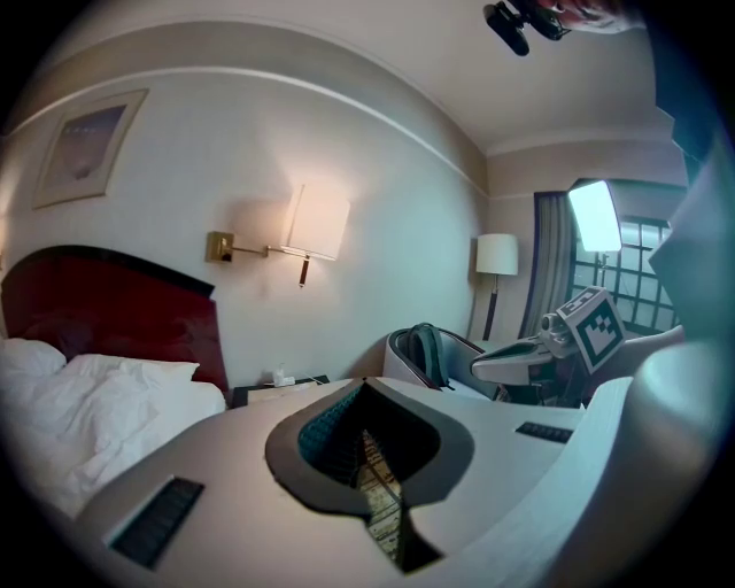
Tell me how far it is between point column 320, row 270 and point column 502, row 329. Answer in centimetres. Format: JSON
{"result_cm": 204.5}

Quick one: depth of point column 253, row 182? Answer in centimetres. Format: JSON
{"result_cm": 64.6}

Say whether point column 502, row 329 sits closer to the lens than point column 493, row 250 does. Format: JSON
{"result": false}

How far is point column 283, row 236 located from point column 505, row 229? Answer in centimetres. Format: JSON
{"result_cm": 233.0}

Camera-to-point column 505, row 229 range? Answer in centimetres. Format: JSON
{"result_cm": 167.8}

